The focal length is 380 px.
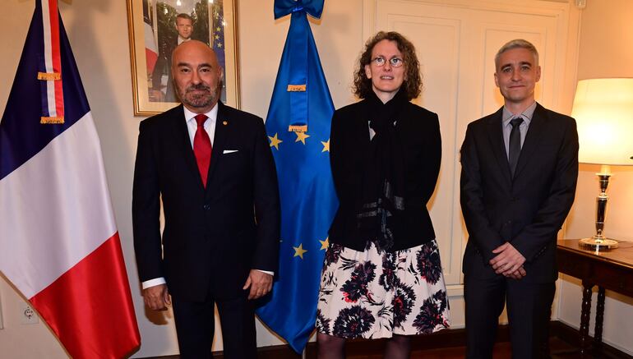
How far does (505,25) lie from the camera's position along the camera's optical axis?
2758 mm

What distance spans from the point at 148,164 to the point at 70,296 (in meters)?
0.99

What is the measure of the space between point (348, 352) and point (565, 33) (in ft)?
9.43

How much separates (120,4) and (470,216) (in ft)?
7.65

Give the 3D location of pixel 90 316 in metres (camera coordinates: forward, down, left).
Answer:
(2.03, 0.74, 1.22)

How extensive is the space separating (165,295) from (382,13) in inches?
85.6

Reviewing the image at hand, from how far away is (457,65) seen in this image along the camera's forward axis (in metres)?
2.71

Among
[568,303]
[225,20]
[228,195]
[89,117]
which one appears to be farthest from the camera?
[568,303]

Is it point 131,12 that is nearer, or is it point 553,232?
point 553,232

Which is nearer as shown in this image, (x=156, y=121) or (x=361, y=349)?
(x=156, y=121)

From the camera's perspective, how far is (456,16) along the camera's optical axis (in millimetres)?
2674

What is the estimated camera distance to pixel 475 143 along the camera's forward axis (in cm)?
185

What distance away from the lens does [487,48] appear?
2746mm

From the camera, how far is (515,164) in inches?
68.2

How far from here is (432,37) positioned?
2654 millimetres

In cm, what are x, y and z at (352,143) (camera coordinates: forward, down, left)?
(173, -17, -16)

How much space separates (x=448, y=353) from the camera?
279 cm

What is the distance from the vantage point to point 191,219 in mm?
1582

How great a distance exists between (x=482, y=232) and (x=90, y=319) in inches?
81.5

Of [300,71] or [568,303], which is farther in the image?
[568,303]

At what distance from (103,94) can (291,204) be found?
1332mm

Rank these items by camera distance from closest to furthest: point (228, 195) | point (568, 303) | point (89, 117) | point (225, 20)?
point (228, 195), point (89, 117), point (225, 20), point (568, 303)

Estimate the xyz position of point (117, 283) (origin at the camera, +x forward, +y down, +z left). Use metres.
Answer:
(2.06, 0.57, 1.09)
